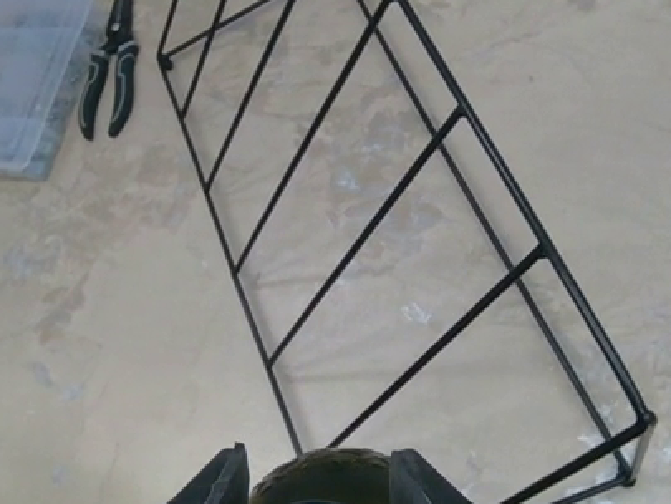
1. Distance between point (x=549, y=206) and point (x=269, y=246) please
Measure in cm.
About 22.5 cm.
2. Distance between point (x=267, y=458) and point (x=214, y=188) please
Measure in cm.
About 24.4 cm.
3. Distance between point (x=282, y=123) and point (x=120, y=496) please
Measure in cm.
About 34.1 cm.
4. Could you figure out which of point (x=282, y=123) and point (x=549, y=206) is farther away?
Point (x=282, y=123).
5. Is point (x=267, y=458) out past 100 cm from the camera?
No.
6. depth of point (x=214, y=188)
Measure in cm.
About 64.2 cm.
7. Say whether point (x=120, y=496) is located less than 110 cm from the camera that shot this.
Yes.
8. Depth to point (x=269, y=246), please. Measure in cm.
About 60.1 cm.
